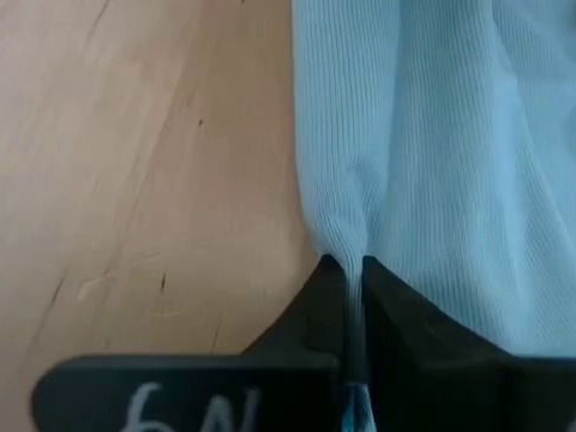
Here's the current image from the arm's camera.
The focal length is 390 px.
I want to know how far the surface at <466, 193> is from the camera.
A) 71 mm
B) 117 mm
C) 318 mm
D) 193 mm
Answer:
B)
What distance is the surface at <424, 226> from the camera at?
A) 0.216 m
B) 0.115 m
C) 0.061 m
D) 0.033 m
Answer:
B)
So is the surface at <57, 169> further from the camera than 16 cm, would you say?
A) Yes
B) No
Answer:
B)
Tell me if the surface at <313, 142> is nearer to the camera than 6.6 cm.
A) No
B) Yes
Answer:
A)
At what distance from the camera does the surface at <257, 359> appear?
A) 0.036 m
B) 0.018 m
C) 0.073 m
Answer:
A)
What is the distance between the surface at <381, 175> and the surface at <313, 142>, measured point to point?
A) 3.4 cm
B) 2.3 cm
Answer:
B)
